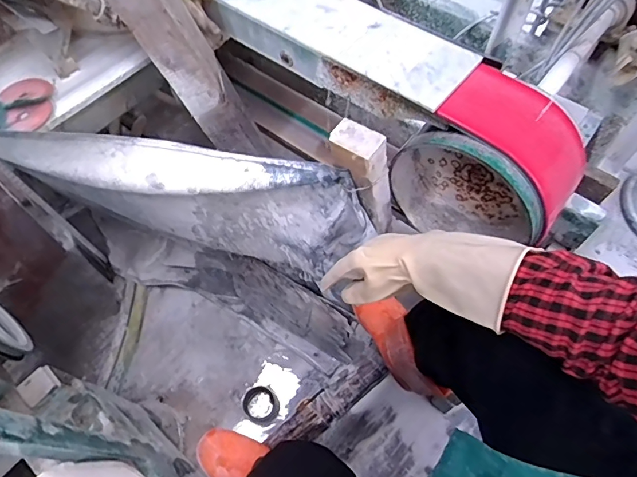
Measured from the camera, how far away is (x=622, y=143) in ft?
3.46

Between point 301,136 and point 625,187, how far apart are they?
1.13 meters

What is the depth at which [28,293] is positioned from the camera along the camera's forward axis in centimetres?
118.7

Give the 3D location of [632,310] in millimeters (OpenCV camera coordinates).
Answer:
(238, 55, 329)

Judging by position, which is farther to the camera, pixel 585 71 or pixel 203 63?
pixel 585 71

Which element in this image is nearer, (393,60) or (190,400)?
(393,60)

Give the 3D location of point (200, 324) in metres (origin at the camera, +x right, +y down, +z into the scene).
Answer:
(-0.335, 0.244, 1.238)

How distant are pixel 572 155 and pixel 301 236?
1.602ft

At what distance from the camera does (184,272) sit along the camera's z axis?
49.52 inches

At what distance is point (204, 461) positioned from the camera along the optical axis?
0.76 metres

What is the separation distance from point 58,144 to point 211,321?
2.218 feet

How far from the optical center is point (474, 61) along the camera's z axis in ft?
2.22

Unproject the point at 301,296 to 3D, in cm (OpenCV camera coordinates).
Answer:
(-4.4, 14.5, 108.4)

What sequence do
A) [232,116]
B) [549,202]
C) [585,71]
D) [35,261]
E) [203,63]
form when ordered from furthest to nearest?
[35,261] → [585,71] → [232,116] → [203,63] → [549,202]

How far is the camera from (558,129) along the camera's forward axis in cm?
63.3

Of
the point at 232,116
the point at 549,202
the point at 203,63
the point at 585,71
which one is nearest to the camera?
the point at 549,202

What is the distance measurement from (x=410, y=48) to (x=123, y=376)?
1.05 metres

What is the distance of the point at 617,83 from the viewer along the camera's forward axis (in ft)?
3.24

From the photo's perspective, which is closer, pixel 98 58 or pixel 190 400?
pixel 98 58

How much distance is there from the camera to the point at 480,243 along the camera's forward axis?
0.42 meters

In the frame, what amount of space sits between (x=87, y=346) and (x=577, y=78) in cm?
147.3

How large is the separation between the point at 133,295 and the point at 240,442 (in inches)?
25.67

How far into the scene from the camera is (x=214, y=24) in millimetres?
784
